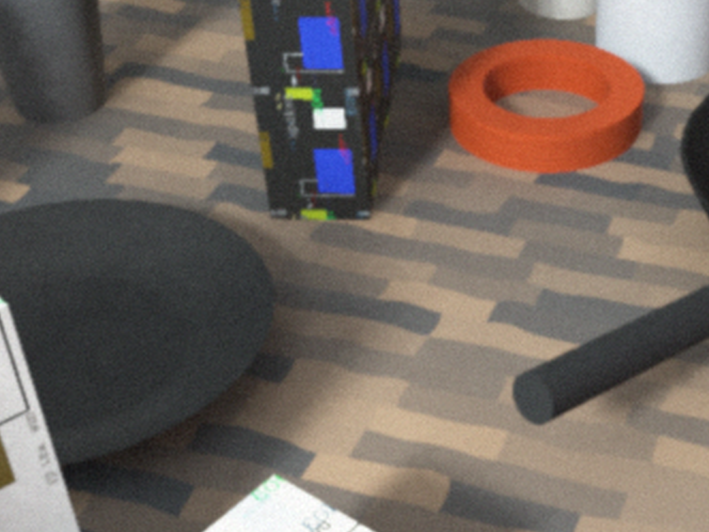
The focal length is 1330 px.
Q: Is it the case that the surface at x=67, y=110 is closer to the camera than the surface at x=590, y=310? Return JSON.
A: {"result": false}
Q: Is it the case that the cup at x=37, y=7 is closer to the camera than the surface at x=165, y=389? Return JSON.
A: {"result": false}
Q: Is it the case that the surface at x=176, y=13 is closer to the camera than the surface at x=35, y=67? Return JSON.
A: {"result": false}
Q: Work out how far the surface at x=297, y=139 is from the camera's viewpoint. I need it in centimeters. Return JSON.
A: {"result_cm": 70.6}
